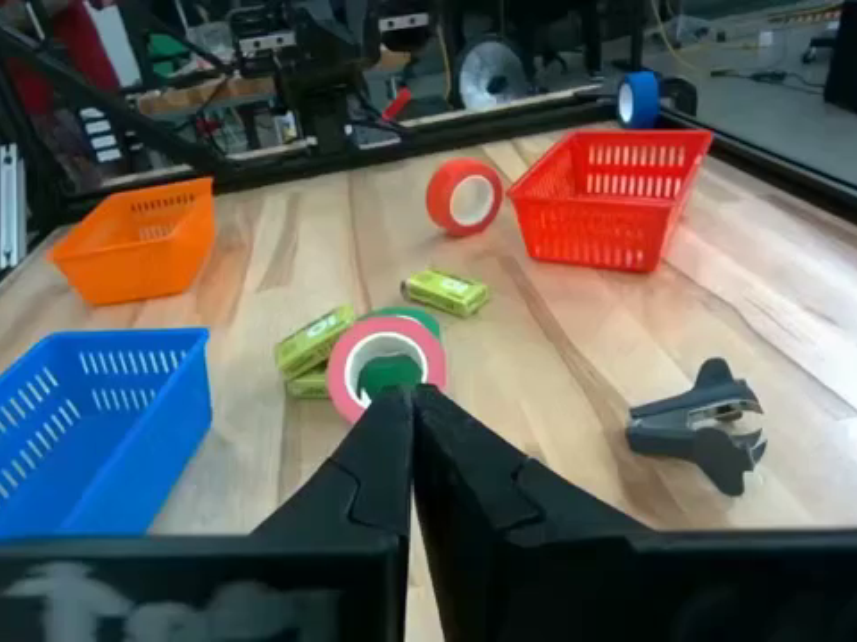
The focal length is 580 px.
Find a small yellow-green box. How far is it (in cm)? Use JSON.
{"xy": [302, 350], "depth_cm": 34.1}
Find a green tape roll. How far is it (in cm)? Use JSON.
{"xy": [390, 371], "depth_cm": 31.9}
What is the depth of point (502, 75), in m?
3.307
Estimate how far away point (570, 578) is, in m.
0.048
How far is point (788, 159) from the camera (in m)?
0.492
